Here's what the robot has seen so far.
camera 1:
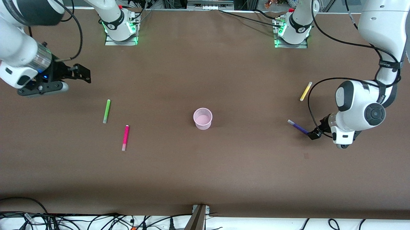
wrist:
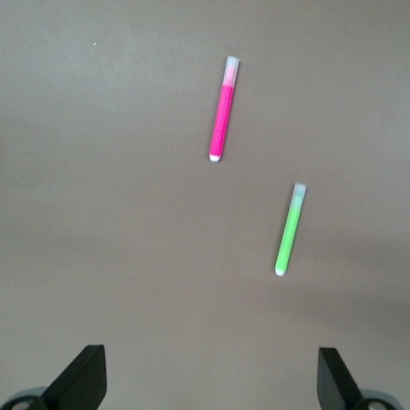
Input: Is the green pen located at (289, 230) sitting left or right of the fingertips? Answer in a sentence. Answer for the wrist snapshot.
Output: I'm going with right.
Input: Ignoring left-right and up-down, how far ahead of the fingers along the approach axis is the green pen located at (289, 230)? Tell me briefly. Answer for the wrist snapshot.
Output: 13.5 inches or so.
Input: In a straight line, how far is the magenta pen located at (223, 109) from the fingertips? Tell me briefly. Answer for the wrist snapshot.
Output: About 14.9 inches straight-line.
